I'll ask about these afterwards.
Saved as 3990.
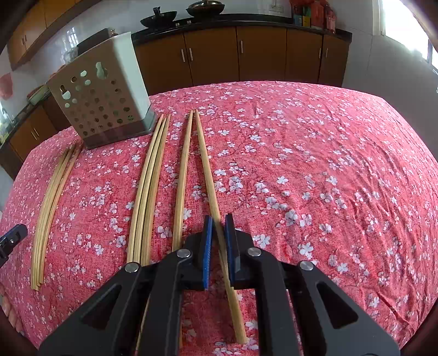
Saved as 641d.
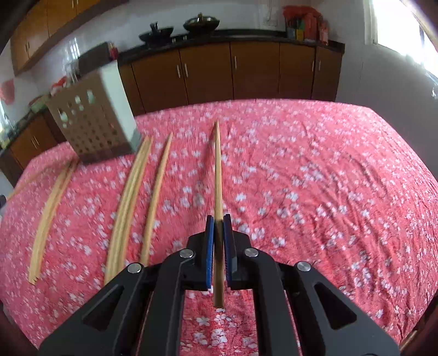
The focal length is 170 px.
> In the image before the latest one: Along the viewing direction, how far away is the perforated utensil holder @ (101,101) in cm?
16.5 centimetres
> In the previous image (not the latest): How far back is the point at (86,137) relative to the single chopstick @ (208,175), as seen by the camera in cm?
4.6 centimetres
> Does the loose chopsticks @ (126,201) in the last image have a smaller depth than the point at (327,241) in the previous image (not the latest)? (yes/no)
no
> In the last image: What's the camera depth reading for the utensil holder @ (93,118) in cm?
18.7 centimetres
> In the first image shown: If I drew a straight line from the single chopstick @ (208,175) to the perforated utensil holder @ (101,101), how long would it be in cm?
17.3 centimetres
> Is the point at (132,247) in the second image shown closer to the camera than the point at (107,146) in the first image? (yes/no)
yes
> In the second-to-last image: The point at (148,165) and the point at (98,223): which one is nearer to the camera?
the point at (98,223)
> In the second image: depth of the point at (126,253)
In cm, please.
13.8 centimetres
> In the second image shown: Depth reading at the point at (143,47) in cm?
121.7 centimetres
